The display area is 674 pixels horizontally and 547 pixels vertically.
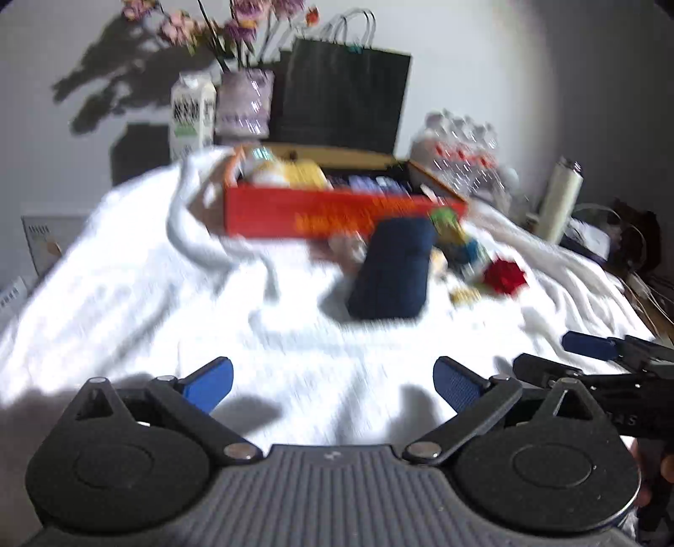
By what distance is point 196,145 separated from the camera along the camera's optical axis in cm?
53.2

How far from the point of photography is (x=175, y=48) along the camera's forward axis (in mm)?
535

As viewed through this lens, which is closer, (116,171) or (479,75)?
(479,75)

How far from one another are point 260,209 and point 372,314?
18.2 cm

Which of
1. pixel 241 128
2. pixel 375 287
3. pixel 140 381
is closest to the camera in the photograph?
pixel 140 381

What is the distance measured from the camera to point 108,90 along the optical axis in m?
0.557

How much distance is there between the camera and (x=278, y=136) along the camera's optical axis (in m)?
0.594

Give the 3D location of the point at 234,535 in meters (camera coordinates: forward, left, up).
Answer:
(0.036, 0.016, -0.040)

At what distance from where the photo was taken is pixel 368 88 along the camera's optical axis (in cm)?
55.2

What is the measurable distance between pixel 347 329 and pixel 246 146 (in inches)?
15.84

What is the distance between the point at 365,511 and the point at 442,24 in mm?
864

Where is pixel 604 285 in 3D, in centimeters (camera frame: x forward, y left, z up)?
(34.2, -39.9, -0.6)

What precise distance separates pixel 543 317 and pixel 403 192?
29.4 cm

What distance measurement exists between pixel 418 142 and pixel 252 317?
25.63 inches

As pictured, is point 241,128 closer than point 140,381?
No

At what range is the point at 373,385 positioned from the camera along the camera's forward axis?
0.219 m

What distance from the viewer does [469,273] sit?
333 millimetres

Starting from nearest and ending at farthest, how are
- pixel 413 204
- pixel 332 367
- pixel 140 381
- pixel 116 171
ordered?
pixel 140 381 < pixel 332 367 < pixel 413 204 < pixel 116 171

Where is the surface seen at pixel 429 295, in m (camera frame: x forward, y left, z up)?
(0.318, -0.098, -0.015)

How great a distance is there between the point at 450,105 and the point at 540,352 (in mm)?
648

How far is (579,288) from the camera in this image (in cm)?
35.0

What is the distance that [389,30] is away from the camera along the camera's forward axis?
55.3 cm

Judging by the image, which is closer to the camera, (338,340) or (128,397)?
(128,397)
